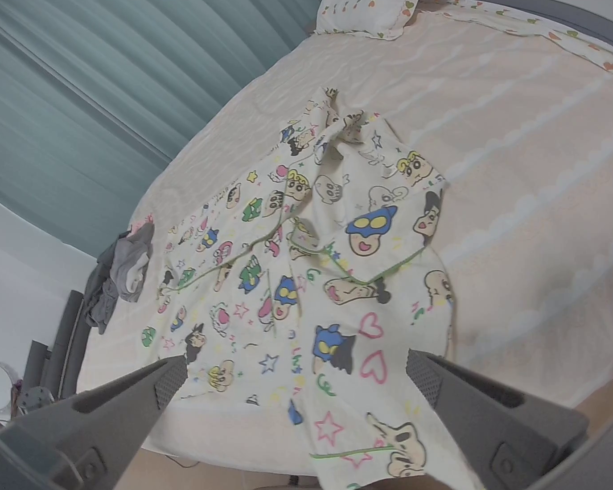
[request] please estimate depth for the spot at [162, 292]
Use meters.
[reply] Approximately 0.406m
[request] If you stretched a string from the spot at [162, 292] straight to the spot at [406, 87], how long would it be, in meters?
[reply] Approximately 0.581m
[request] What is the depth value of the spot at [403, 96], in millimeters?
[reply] Approximately 307mm
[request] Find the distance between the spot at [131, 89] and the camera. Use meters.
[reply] Approximately 1.088m
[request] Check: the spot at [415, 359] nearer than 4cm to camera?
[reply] No
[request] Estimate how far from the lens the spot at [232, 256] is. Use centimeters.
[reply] Approximately 35.6cm
